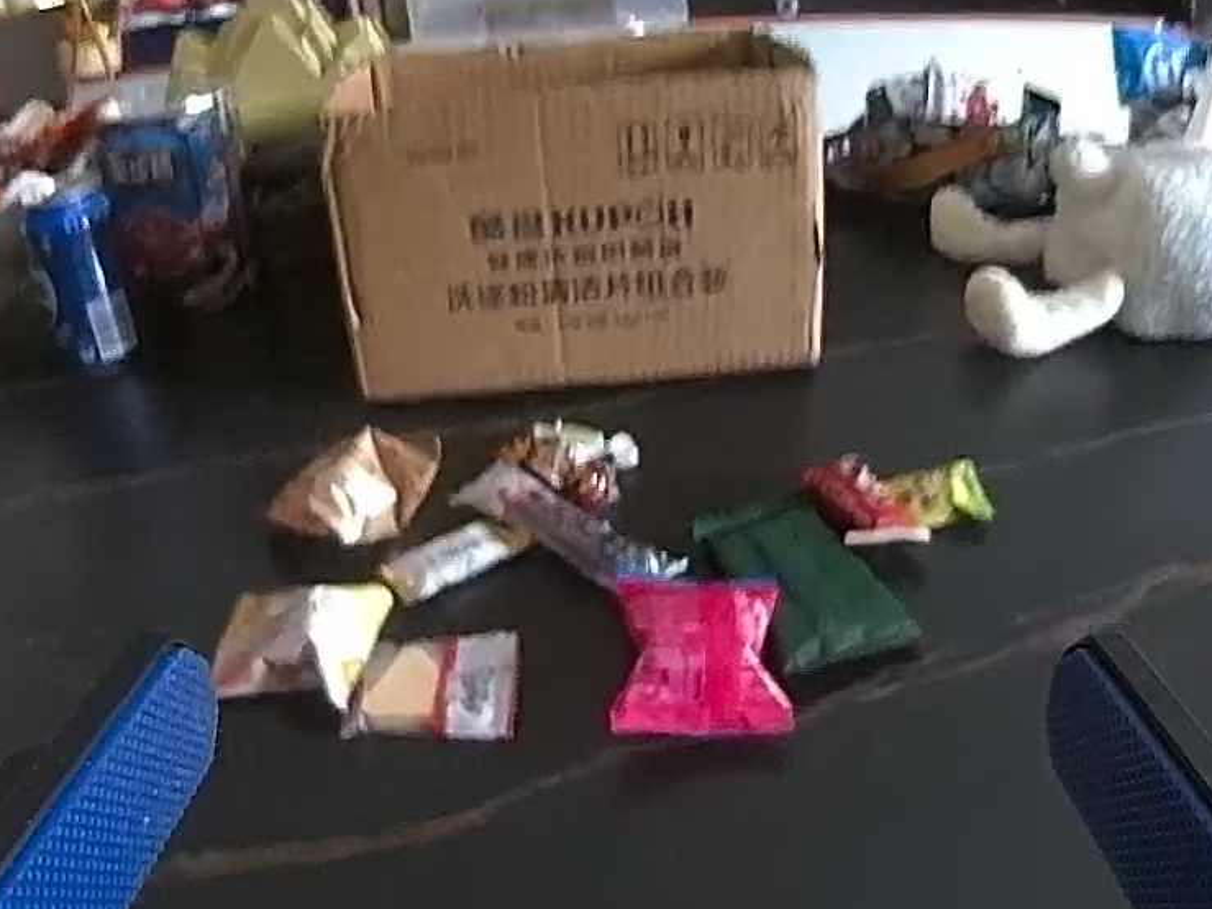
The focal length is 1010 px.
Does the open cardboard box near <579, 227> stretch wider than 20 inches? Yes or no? No.
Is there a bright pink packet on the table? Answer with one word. Yes
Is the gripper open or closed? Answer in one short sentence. The gripper is open.
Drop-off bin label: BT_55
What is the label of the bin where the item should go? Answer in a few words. BT_55
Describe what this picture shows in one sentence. A gripper with blue textured fingers faces a dark surface with colourful wrapped snack packets scattered in front of a cardboard box, with a white plush toy off to the right.
